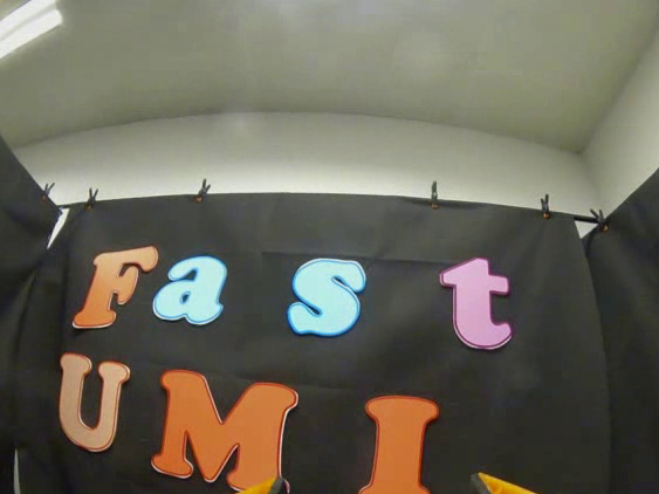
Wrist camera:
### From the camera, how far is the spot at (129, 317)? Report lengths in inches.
36.5 inches, roughly.

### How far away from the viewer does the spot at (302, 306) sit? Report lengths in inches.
I'd say 34.6 inches.

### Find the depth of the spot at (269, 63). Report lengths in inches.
Depth: 73.2 inches.

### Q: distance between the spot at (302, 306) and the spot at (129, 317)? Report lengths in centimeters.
~51.0 centimeters

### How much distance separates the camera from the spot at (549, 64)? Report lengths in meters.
It's about 1.475 meters away.

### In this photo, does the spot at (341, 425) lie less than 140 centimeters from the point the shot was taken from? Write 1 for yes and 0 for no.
1

